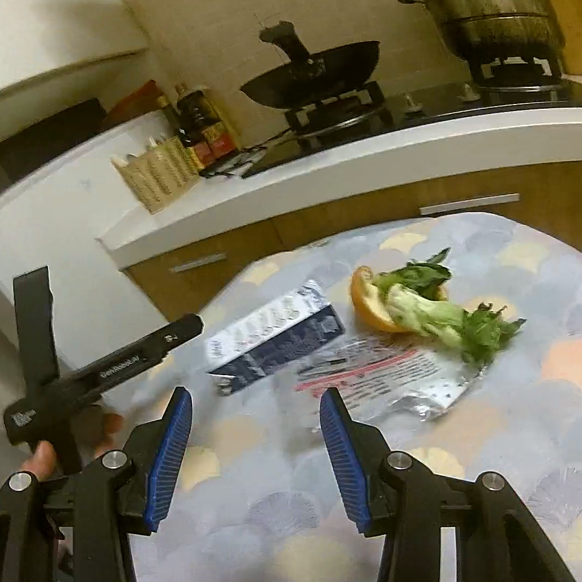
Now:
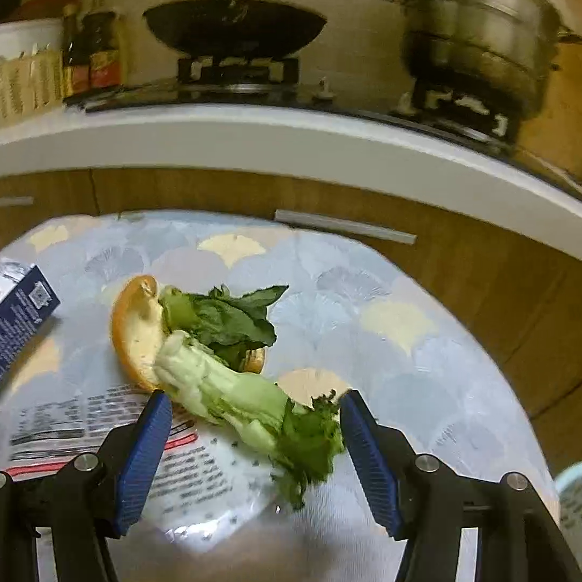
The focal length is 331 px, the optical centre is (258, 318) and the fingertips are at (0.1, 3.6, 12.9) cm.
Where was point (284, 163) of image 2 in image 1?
[412, 173]
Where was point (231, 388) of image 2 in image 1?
[431, 310]
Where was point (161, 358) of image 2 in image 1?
[390, 300]
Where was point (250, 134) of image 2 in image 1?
[383, 161]
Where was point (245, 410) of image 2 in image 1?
[441, 321]
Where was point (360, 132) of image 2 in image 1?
[453, 131]
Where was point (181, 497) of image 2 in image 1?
[411, 377]
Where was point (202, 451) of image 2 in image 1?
[419, 357]
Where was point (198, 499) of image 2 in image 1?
[422, 376]
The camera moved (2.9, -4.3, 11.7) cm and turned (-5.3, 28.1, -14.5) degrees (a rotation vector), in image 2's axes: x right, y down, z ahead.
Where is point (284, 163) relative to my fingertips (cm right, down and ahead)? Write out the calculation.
Match in image 1: (412, 173)
Lens distortion: too large to triangulate
Depth by eye ~ 28.0 cm
Right of the camera ~ 2.4 cm
Down from the camera ~ -14.3 cm
From the fingertips = (right, down, depth) - fingertips = (2.4, -14.3, 28.0) - (0.1, 3.6, 12.9) = (2.3, -17.9, 15.1) cm
Between the fingers? no
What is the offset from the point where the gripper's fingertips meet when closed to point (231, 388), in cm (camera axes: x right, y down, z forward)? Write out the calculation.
Match in image 1: (431, 310)
Lens distortion: noticeable, but triangulation still works here
With the camera's turn undone = (431, 310) rotated by (5.3, -28.1, 14.5) degrees = (257, 301)
Parallax in y = 301 - 388 = -87 px
Pixels from centre = 301 - 318 = -17 px
Depth = (focal length * move down - pixels from centre * move ahead) / parallax = (331 * (-4.3) - (-17) * 11.7) / (-87) = (-1423.3 - (-198.9)) / (-87) = -1224.4 / (-87) = 14.1 cm
Right of the camera = (x - centre x) * depth / focal length = (231 - 258) * 14.1 / 331 = -1.2 cm
Down from the camera = (y - centre y) * depth / focal length = (388 - 318) * 14.1 / 331 = 3.0 cm
From the fingertips = (right, down, depth) - fingertips = (-1.2, 3.0, 14.1) - (0.1, 3.6, 12.9) = (-1.3, -0.6, 1.2) cm
Between the fingers? maybe
